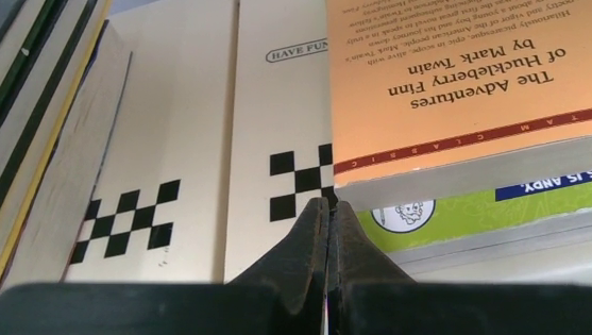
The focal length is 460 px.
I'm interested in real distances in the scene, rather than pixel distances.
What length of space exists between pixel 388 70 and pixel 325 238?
0.278 feet

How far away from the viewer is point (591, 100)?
0.432 feet

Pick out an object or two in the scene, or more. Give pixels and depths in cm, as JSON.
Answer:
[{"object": "orange book", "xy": [487, 43], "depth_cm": 15.8}]

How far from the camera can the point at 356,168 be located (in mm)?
152

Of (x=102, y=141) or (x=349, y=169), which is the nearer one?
(x=349, y=169)

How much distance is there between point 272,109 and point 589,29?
0.149 meters

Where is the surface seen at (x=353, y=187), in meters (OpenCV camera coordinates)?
(0.019, 0.007, 0.153)

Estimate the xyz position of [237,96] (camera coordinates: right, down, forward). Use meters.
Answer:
(-0.032, -0.040, 0.258)

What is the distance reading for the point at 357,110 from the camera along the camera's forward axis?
0.165 m

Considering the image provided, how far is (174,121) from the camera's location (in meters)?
0.266

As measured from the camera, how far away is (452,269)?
0.527 ft

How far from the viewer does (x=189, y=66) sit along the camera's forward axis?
0.286 m

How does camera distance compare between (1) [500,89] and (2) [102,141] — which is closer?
(1) [500,89]

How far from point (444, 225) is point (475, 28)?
0.074 m

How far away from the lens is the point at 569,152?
0.439 feet

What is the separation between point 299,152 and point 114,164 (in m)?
0.113

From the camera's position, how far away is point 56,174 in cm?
23.8

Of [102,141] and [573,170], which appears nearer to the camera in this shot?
[573,170]
